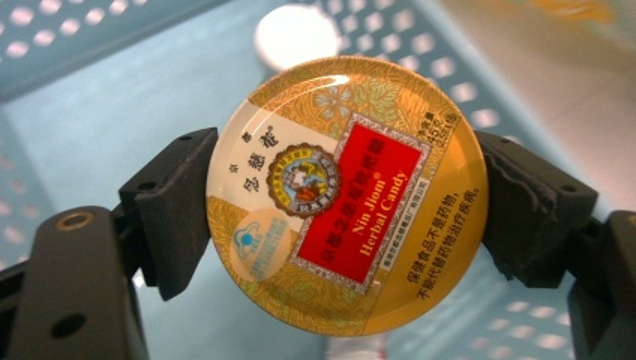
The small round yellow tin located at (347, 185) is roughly 6.1 centimetres across.
